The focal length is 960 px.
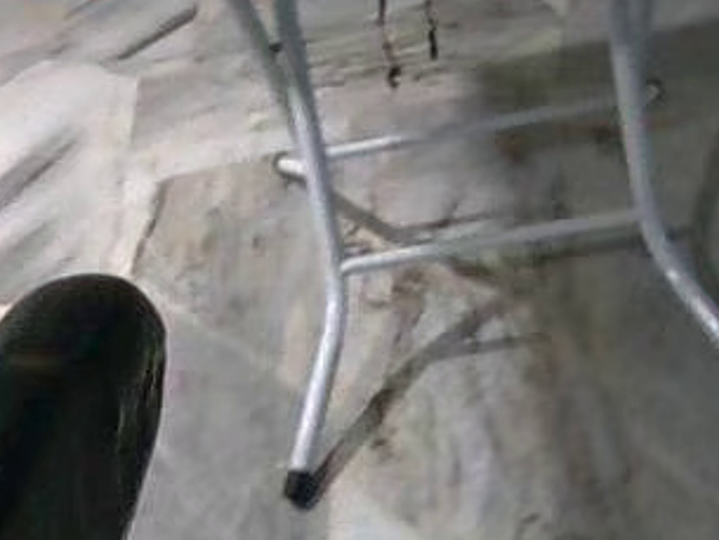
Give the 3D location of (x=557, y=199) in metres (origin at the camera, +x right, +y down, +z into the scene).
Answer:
(0.257, -0.091, 1.233)

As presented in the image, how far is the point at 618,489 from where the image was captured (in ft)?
2.981

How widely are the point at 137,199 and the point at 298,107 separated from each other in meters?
0.565

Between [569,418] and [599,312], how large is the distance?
0.154 m

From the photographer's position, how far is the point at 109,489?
0.084 m

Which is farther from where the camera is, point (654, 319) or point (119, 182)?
point (119, 182)

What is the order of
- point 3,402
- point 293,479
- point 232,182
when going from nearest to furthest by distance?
1. point 3,402
2. point 293,479
3. point 232,182

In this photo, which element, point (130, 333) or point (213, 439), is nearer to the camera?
point (130, 333)

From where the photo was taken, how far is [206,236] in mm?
1344

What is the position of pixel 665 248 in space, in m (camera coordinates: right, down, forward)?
(0.313, -0.021, 0.964)

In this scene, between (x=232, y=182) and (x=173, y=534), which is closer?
(x=173, y=534)

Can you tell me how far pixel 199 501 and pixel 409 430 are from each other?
233 millimetres

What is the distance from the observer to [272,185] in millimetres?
1399

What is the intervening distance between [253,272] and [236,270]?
0.026 m

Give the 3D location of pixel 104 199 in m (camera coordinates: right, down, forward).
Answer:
(-0.382, -0.106, 1.468)

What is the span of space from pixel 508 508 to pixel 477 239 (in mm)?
279

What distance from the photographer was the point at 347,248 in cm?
125.4

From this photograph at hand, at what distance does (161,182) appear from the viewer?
57.72 inches

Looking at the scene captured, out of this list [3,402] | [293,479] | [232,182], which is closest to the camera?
[3,402]

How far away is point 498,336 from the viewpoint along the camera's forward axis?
1090 millimetres

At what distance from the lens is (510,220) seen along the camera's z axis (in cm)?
122.3

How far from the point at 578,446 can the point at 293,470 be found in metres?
0.289

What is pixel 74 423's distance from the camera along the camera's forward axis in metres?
0.075
